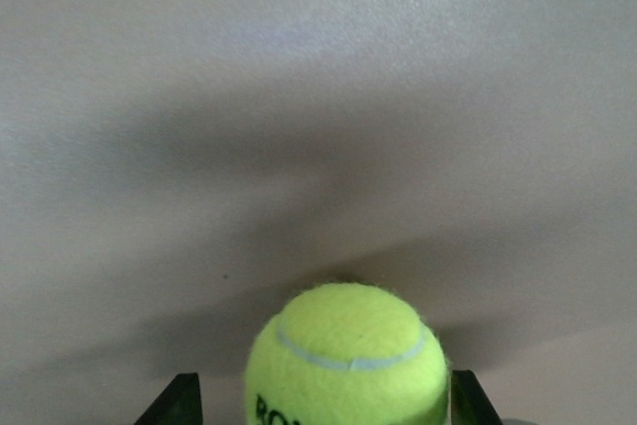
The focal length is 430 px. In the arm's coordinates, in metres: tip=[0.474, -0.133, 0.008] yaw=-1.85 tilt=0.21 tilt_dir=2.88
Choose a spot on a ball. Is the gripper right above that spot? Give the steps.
Ball: pixel (347, 384)
Where the gripper would land: (328, 363)
Gap right in the picture ≈ 0.008 m
Gap up in the picture ≈ 0.031 m, ignoring height (the point only appears below the landing spot because of the viewpoint)
Picture right, in the arm's axes = (cos(yaw), sin(yaw)) = (cos(-1.85), sin(-1.85)) = (-0.276, -0.961)
Picture up, in the arm's axes = (-sin(yaw), cos(yaw)) = (0.961, -0.276)
Move = gap right × picture right + gap up × picture up = 0.008 × (-0.276, -0.961) + 0.031 × (0.961, -0.276) = (0.028, -0.016) m
Goal = tip + move = (0.474, -0.133) + (0.028, -0.016) = (0.502, -0.149) m
Distance to move = √(0.028² + (-0.016)²) = 0.032 m
Lined up (within 0.02 m)? 0.032 ≥ 0.02, so no
